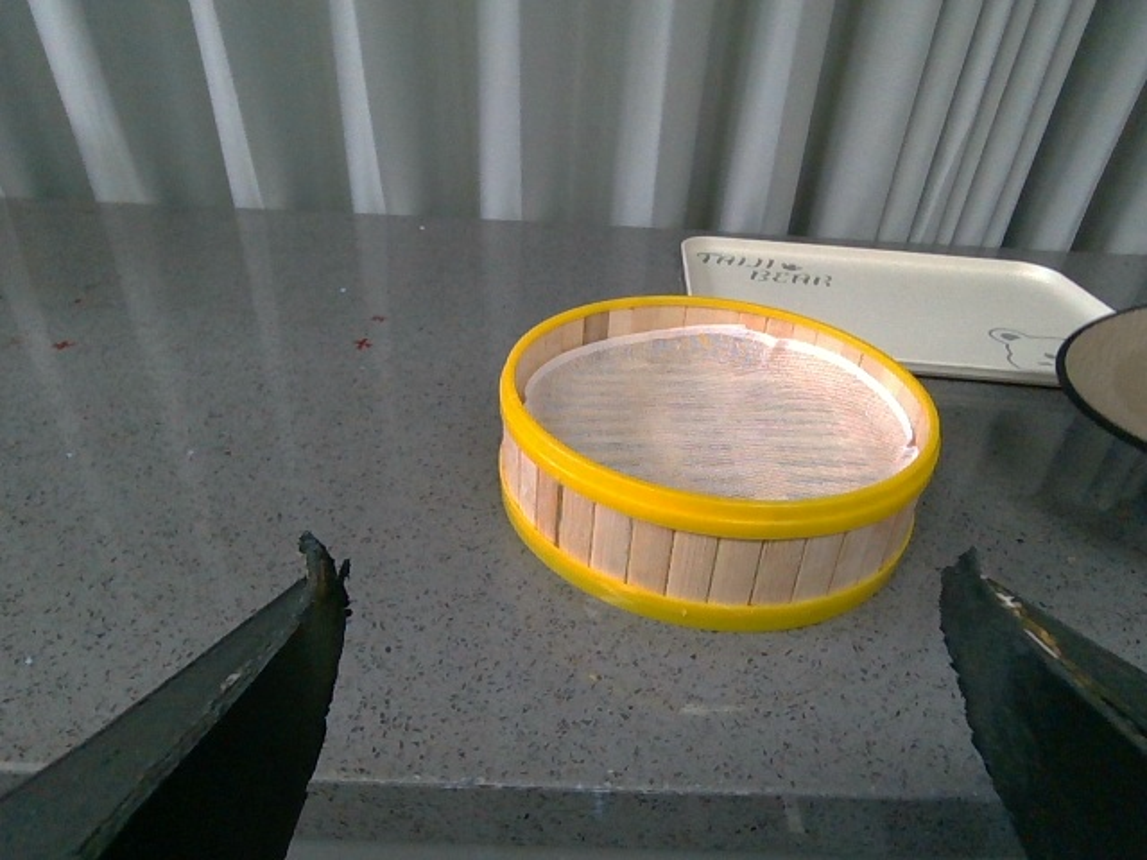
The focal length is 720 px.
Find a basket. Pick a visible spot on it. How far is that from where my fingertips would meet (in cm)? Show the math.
Where the fingertips would meet: at (635, 592), depth ≈ 10.2 cm
Basket: at (690, 556), depth ≈ 28.7 cm
Forward = object depth - fingertip depth = 28.7 - 10.2 = 18.5 cm
Right of the fingertips ≈ 3.9 cm
Down from the fingertips ≈ 2.5 cm
Distance = sqrt(forward^2 + right^2 + down^2) = sqrt(18.5^2 + 3.9^2 + 2.5^2) = 19.1 cm
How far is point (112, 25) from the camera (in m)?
0.71
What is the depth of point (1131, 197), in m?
0.77
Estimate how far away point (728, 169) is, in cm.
77.3
